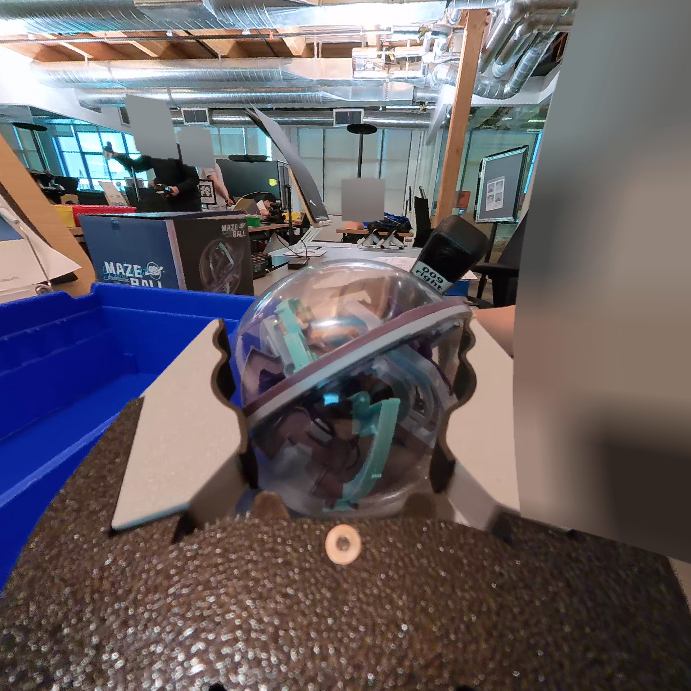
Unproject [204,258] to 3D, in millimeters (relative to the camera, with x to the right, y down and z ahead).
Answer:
(-214, -132, 441)

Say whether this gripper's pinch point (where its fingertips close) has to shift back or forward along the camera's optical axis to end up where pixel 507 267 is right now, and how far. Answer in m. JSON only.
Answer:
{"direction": "forward", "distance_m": 0.759}

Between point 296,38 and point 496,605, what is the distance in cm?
634.5

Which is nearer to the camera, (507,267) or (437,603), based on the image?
(437,603)

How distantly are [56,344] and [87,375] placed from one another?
0.134 ft

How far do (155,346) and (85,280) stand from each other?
10.7 cm

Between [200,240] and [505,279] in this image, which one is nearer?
[200,240]

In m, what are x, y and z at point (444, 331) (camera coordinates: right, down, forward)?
(0.043, -0.006, 0.127)

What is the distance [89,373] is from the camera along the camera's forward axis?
30.0cm

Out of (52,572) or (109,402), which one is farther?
(109,402)

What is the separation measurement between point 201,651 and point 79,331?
1.174 ft

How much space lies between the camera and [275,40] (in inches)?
180.66

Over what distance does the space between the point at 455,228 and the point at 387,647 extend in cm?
24.8

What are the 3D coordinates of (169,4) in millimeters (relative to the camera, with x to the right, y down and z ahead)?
(-1631, -3161, 2685)

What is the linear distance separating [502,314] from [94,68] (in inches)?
312.74

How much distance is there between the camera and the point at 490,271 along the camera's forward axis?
92.7 cm

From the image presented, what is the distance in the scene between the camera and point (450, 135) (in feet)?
11.059

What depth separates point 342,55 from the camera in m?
4.795

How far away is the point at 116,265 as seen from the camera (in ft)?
1.408

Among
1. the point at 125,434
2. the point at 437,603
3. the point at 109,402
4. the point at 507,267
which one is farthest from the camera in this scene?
the point at 507,267

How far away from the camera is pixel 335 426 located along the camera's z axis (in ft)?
0.387

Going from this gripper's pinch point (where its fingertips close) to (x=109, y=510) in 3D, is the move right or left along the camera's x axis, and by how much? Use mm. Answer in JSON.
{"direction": "left", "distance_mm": 47}

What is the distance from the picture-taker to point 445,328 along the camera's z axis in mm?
125

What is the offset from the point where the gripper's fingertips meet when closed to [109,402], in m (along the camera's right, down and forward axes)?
(-0.232, 0.071, 0.132)

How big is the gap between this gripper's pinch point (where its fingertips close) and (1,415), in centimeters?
30.1

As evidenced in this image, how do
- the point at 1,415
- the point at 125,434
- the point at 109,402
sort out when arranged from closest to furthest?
the point at 125,434 → the point at 1,415 → the point at 109,402

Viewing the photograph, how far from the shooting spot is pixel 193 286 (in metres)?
0.431
